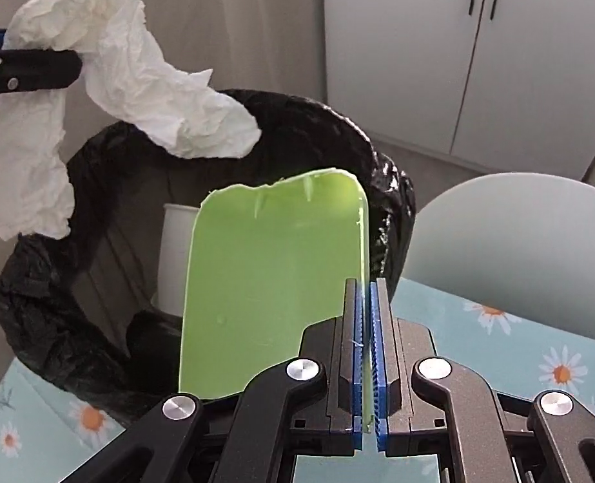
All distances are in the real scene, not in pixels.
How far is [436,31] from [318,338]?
3.873ft

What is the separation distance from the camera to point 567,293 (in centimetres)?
36.6

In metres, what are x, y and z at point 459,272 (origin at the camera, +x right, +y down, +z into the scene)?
(0.178, 0.038, 0.413)

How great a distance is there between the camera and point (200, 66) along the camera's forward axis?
785mm

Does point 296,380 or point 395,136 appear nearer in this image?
point 296,380

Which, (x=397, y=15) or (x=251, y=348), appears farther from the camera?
(x=397, y=15)

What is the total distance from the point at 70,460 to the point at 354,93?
1375 mm

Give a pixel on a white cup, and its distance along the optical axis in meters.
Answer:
(174,242), 0.321 meters

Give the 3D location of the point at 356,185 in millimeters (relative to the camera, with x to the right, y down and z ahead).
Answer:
(19, -18, 127)

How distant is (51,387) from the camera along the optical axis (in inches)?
14.01

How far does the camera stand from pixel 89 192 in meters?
0.279

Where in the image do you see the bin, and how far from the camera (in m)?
[55,319], 0.193 m

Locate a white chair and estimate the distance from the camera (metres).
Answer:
[545,248], 0.372 metres

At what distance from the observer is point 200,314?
5.72 inches

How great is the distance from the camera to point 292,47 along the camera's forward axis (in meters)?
1.110

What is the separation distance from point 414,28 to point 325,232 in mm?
1149

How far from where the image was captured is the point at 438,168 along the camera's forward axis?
1418mm

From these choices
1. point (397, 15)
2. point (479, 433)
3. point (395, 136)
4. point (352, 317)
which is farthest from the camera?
point (395, 136)

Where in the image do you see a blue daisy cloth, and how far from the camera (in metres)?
(487, 332), 0.344 metres

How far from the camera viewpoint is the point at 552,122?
102.4 cm

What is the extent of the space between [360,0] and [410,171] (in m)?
0.657
